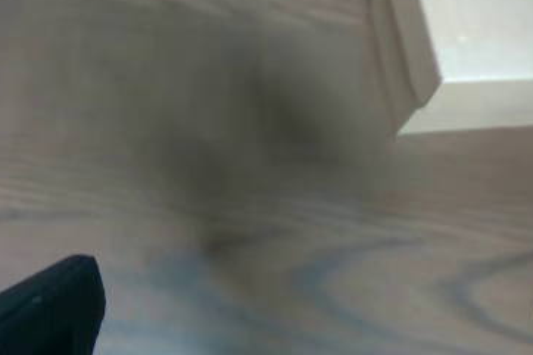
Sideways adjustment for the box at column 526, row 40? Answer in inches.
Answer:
5.5 in to the right.
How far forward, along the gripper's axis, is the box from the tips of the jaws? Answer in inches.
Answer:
9.5 in.
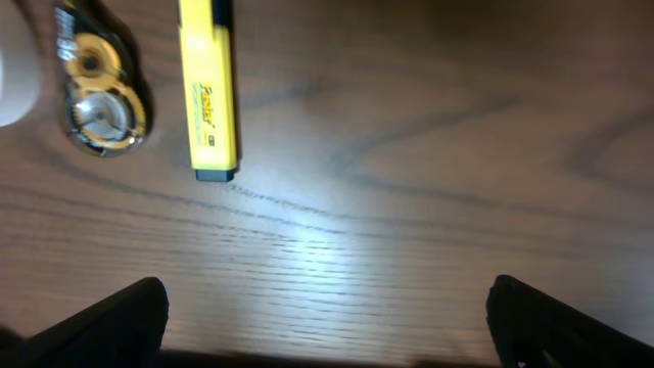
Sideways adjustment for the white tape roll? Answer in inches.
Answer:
6.8 in to the left.
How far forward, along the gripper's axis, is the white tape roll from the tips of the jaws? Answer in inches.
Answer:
4.9 in.
